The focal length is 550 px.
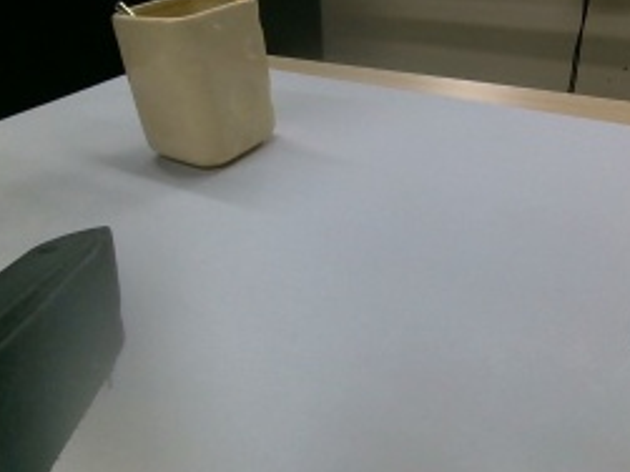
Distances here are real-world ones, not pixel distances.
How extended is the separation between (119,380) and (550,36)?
146.5 centimetres

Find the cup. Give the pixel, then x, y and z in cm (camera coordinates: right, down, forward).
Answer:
[194, 74], at (-7.9, -10.7, 35.7)

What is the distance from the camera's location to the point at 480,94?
20.40 inches

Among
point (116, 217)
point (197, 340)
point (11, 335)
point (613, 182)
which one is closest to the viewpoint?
point (11, 335)

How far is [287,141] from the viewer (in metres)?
0.428

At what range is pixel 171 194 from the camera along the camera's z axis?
37.9 cm

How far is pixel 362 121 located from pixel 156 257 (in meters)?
0.212

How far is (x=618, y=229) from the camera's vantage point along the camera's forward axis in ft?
0.934

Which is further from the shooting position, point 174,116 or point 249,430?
point 174,116

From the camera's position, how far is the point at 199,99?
366mm

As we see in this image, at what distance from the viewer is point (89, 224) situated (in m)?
0.357

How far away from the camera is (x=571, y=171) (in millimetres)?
339

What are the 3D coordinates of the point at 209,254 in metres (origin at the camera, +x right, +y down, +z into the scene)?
(-0.059, 0.010, 0.312)

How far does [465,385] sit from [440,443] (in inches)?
1.11

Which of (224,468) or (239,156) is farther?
(239,156)

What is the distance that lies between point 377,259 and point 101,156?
27.1 centimetres

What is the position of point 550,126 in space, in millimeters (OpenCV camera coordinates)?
(176, -81, 397)

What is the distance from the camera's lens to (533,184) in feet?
1.094
